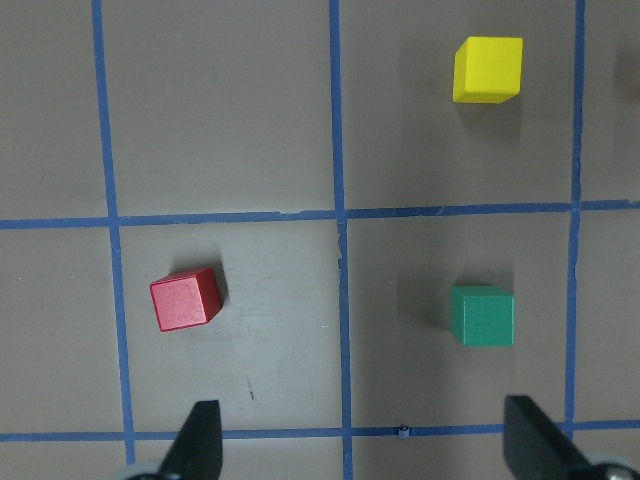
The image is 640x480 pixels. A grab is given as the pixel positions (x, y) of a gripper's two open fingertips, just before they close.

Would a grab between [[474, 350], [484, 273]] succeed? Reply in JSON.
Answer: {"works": true}

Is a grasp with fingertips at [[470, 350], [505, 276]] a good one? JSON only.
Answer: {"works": true}

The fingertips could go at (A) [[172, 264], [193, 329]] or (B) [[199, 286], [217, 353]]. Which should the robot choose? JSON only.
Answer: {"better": "A", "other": "finger_hits_object"}

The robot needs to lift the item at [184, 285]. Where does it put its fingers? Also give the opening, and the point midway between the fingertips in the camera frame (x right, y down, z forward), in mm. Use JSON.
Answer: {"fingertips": [[178, 264], [199, 328]], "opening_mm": 70, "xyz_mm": [-139, 59, 476]}

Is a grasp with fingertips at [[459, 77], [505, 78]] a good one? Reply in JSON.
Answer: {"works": false, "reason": "too_narrow"}

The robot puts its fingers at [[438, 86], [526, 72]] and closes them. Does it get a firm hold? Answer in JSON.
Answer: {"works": true}

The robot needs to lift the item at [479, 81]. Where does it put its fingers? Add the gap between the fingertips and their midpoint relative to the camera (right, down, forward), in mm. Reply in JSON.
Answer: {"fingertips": [[439, 68], [525, 74]], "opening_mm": 82, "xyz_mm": [152, -162, 444]}

